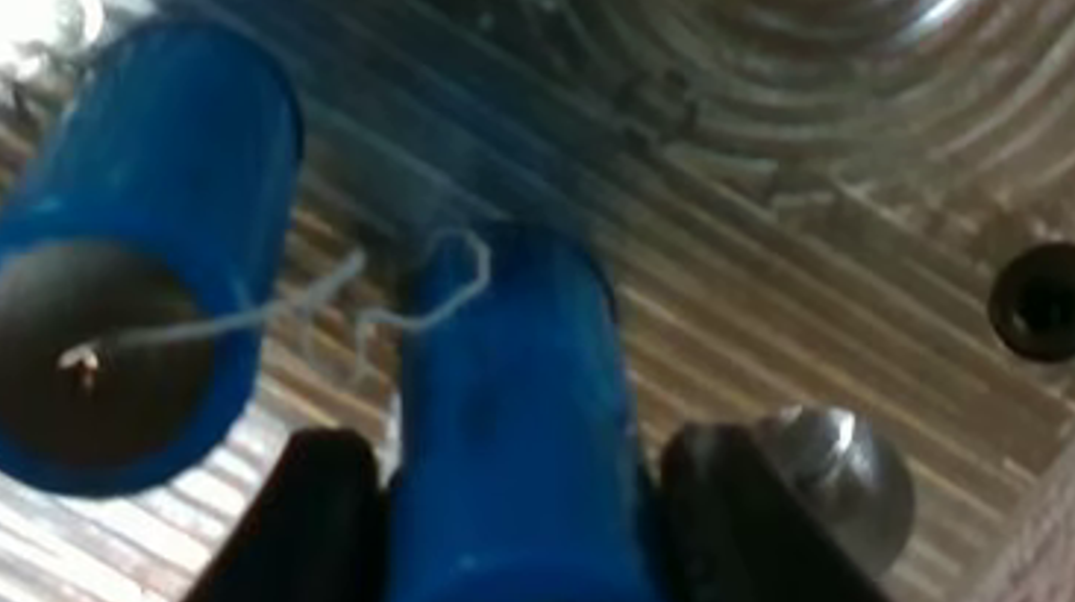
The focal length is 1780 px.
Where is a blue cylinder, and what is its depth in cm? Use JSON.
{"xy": [145, 224], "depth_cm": 10.0}
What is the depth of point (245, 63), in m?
0.141
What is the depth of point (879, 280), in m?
0.151
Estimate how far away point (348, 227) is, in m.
0.149
